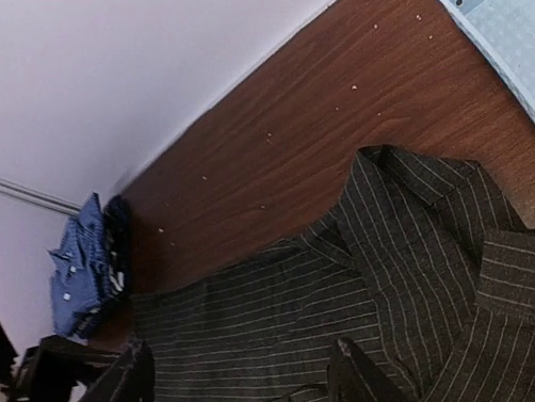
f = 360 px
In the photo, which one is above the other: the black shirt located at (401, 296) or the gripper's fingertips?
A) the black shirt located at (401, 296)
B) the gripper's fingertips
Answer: A) the black shirt located at (401, 296)
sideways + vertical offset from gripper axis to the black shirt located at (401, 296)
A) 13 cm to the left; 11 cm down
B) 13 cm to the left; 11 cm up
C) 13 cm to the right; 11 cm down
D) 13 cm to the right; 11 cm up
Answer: C) 13 cm to the right; 11 cm down
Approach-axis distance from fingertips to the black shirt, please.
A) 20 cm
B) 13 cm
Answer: B) 13 cm
